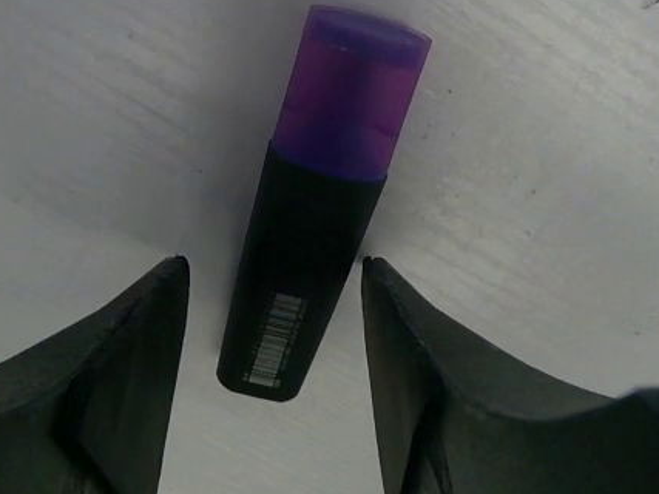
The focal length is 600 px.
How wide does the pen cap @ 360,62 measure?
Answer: 2.6 centimetres.
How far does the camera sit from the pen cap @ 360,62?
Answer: 12.1 centimetres.
